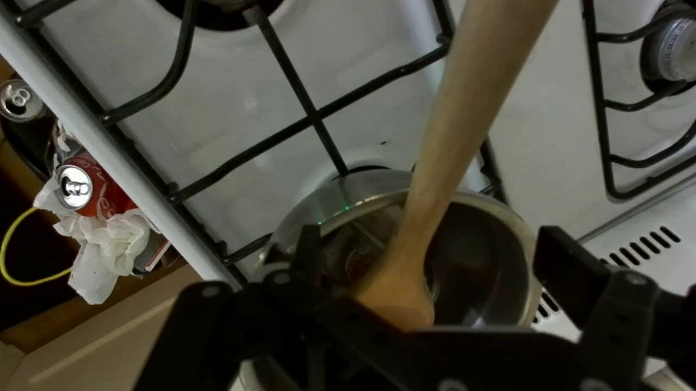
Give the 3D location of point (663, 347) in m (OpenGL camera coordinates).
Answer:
(0.089, -0.043, -0.114)

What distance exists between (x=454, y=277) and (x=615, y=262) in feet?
0.699

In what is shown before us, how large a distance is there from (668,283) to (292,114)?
354 mm

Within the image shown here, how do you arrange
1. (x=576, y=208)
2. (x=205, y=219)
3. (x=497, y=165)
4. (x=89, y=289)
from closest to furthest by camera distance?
(x=205, y=219) < (x=497, y=165) < (x=576, y=208) < (x=89, y=289)

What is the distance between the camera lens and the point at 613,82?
1.152ft

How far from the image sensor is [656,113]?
0.374 meters

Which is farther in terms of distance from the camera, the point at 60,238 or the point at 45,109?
the point at 60,238

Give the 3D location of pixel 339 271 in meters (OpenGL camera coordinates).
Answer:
(-0.007, -0.044, -0.238)

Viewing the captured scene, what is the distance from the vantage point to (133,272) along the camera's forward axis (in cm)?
53.1

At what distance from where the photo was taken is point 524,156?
0.337 meters

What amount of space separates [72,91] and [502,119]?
296 millimetres

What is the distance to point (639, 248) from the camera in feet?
1.225

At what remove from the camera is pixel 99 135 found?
0.248 meters

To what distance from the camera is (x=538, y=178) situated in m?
0.350

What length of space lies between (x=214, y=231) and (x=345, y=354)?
9.58 inches

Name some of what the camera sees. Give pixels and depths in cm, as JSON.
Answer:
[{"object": "red can", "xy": [107, 190], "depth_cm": 47.5}]

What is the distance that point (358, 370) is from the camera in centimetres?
8.1

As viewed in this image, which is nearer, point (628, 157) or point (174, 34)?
point (174, 34)
